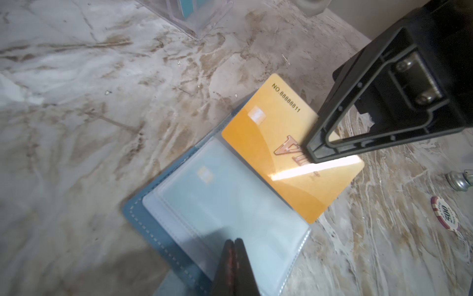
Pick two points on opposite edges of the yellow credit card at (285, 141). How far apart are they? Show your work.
Real size ≈ 8.3 cm
Edge pixels: (247, 103), (338, 194)
Size in pixels = sqrt((338 - 247)^2 + (194 - 103)^2) = 129 px
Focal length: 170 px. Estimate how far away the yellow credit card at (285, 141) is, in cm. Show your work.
Distance = focal length * real size / size in pixels = 170 * 8.3 / 129 = 10.9 cm
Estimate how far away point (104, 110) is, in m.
0.113
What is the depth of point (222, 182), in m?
0.115
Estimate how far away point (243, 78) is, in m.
0.176
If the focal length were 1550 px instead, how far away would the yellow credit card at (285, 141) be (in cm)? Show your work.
Distance = focal length * real size / size in pixels = 1550 * 8.3 / 129 = 99.7 cm
